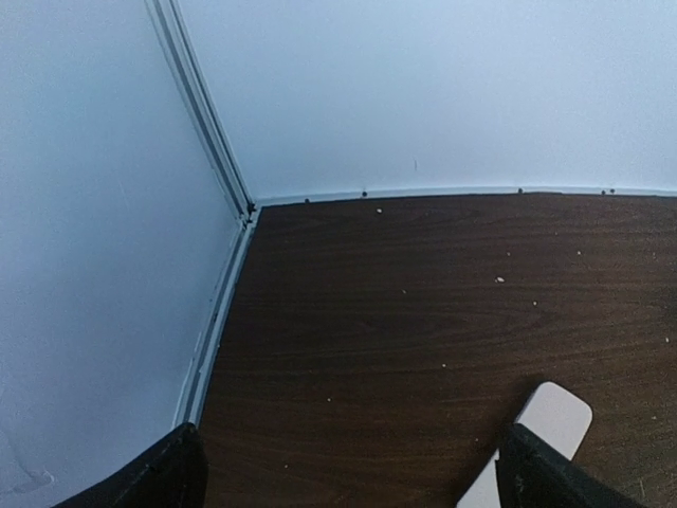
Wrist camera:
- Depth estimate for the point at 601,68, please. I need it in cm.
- Roughly 38.0 centimeters.
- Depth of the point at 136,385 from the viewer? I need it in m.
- 0.334 meters, roughly.
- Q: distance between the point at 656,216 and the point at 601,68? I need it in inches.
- Just about 10.9 inches.
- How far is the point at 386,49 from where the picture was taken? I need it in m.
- Approximately 0.419 meters.
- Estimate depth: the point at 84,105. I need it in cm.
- Estimated at 26.5 centimeters.
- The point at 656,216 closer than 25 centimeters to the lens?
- no
